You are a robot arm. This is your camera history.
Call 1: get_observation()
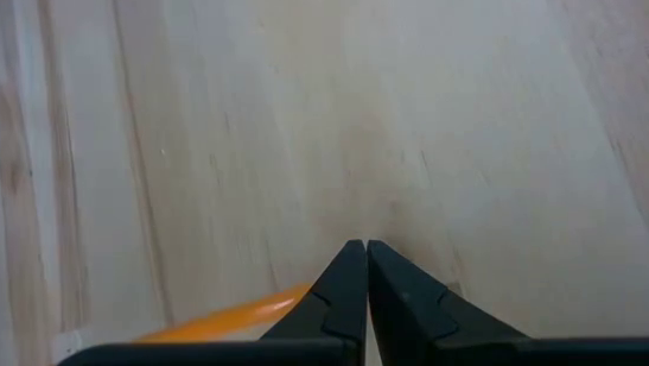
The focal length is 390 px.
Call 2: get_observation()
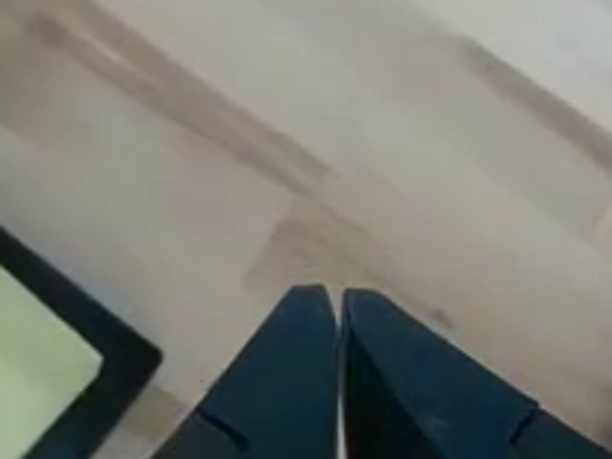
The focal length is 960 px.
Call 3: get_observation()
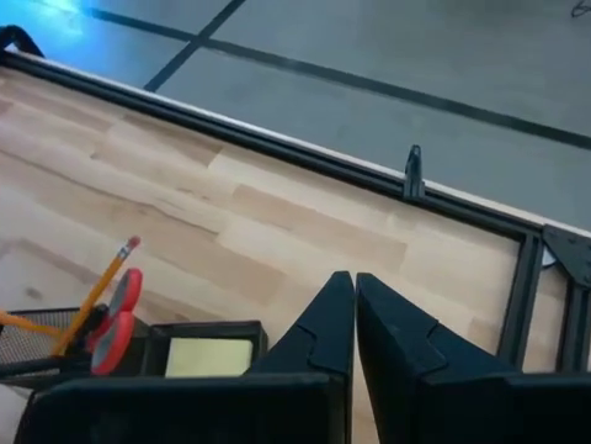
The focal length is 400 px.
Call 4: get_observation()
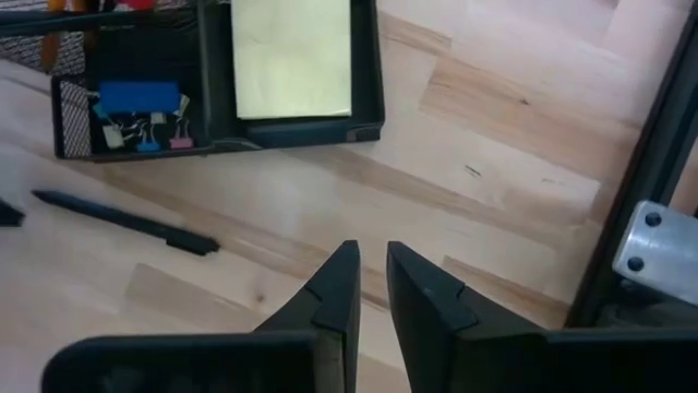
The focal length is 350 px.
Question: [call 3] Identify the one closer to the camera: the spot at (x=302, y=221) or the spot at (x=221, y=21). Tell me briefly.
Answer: That would be the spot at (x=302, y=221).

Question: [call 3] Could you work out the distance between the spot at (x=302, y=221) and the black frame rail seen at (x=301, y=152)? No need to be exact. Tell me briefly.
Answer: About 100 millimetres, straight-line.

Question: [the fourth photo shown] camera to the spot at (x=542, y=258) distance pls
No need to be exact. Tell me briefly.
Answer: It's 251 millimetres away.

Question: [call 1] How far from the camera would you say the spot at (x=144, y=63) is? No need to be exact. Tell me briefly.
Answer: Roughly 186 millimetres from the viewpoint.

